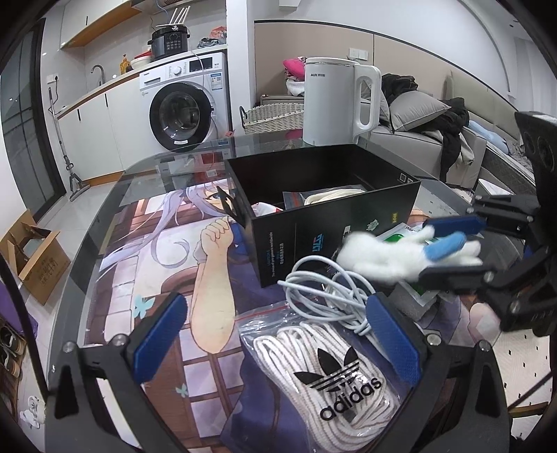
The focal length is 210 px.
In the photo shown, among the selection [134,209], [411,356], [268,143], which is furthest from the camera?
[268,143]

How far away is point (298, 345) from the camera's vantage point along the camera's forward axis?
126mm

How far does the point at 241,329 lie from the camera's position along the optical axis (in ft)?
0.502

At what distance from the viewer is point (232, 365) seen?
5.09 inches

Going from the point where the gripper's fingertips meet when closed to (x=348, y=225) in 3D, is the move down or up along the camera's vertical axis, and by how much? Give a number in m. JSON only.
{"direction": "up", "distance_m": 0.040}

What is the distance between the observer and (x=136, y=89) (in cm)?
102.6

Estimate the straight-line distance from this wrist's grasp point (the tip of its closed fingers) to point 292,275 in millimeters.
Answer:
30

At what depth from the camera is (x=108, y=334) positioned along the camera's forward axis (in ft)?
0.444

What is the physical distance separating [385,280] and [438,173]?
1.607 meters

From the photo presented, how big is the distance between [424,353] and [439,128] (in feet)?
5.564

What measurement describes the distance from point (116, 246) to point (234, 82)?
1294 mm

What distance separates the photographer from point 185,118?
4.148 ft

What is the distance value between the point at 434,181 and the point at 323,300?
0.419m

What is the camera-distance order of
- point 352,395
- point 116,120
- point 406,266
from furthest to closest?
point 116,120, point 406,266, point 352,395

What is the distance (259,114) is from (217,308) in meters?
1.301

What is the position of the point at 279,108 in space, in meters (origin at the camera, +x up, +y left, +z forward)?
(0.841, -0.011, 1.290)

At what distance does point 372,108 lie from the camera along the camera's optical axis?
0.393 meters

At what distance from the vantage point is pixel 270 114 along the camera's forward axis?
49.43 inches

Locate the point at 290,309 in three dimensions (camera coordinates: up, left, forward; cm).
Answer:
(-6.3, -1.1, 16.5)

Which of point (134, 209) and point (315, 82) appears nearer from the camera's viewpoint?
point (134, 209)

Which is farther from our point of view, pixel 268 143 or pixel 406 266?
pixel 268 143

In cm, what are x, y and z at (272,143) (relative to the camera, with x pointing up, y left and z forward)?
(22.9, 1.2, 51.8)

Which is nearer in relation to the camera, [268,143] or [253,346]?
[253,346]

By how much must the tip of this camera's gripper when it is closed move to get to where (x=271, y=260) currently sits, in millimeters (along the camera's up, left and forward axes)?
(12, 5, 34)

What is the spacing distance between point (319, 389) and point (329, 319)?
51mm

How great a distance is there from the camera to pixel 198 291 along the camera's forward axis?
181 mm

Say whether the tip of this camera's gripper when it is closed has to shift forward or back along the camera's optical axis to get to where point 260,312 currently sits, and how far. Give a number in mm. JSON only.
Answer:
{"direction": "forward", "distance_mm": 34}
